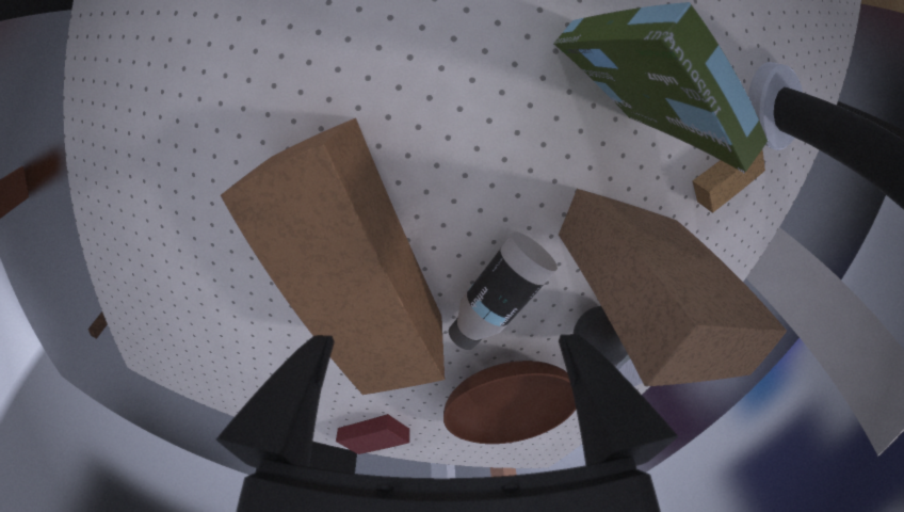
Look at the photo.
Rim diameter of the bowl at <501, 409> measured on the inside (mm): 157
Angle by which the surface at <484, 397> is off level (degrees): 0
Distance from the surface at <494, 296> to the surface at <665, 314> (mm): 136
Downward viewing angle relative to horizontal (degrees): 57
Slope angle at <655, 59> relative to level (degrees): 90
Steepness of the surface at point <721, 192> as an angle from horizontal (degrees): 0
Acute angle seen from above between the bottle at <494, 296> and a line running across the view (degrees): 59
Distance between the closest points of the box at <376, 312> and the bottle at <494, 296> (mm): 5
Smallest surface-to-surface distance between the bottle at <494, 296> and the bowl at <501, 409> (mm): 43
